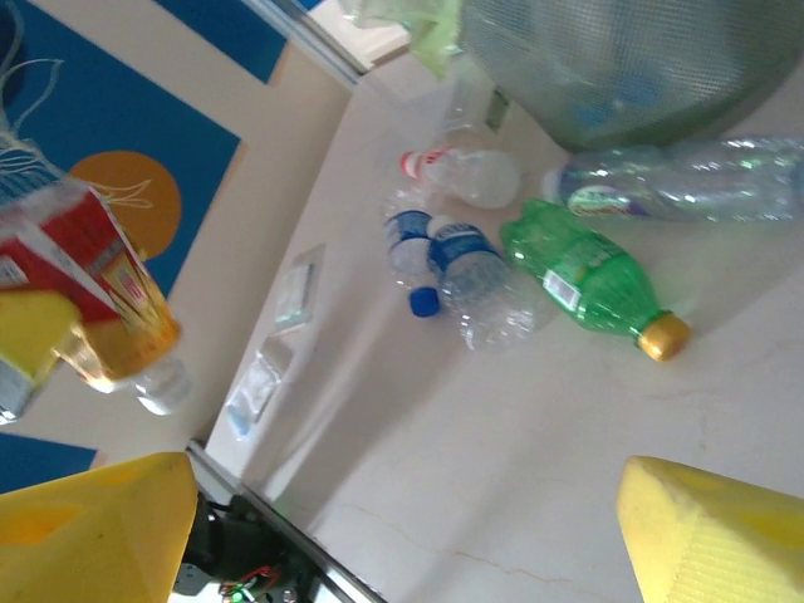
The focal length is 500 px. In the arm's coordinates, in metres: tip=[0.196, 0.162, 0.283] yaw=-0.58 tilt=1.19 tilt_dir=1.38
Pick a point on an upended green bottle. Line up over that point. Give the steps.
Upended green bottle: at (591, 277)
Where the gripper would land: (754, 567)
Error right in the picture: about -0.029 m
Error up in the picture: about 0.174 m
Picture right, in the arm's axes = (cos(yaw), sin(yaw)) = (cos(-0.58), sin(-0.58)) = (0.836, -0.548)
Picture up, in the arm's axes = (-sin(yaw), cos(yaw)) = (0.548, 0.836)
Move = error right * picture right + error up * picture up = -0.029 * (0.836, -0.548) + 0.174 * (0.548, 0.836) = (0.071, 0.161) m
Target = tip + move = (0.196, 0.162) + (0.071, 0.161) = (0.267, 0.323) m
Distance to move = sqrt(0.071^2 + 0.161^2) = 0.176 m
Lined up to begin with (within 0.02 m)? 0.176 >= 0.02, so no
